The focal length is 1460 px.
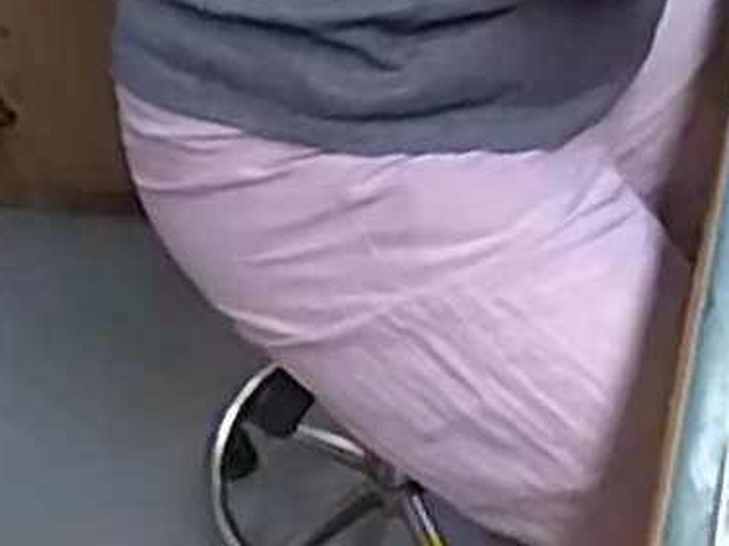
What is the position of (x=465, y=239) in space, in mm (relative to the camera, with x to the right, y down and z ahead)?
(55, -18, 788)

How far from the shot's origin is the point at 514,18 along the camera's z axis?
75.9cm

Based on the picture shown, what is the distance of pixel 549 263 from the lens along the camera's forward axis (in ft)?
2.56

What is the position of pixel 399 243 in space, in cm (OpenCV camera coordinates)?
(2.0, -1.6, 80.0)

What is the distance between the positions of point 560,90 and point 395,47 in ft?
0.35

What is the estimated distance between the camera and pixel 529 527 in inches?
34.02

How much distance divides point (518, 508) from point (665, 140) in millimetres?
275

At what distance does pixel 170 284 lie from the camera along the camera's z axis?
1.45 metres

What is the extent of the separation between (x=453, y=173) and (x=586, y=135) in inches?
4.10

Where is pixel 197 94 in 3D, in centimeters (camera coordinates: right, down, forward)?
(-9.0, -9.8, 81.9)

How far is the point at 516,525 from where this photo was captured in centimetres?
86.8

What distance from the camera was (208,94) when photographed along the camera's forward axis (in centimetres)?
81.5

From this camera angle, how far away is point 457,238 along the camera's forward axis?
789 millimetres

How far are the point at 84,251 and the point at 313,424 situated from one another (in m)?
0.37

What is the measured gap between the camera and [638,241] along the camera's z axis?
80.3 cm

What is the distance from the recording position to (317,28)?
2.478 feet

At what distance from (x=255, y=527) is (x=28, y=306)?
1.085 ft
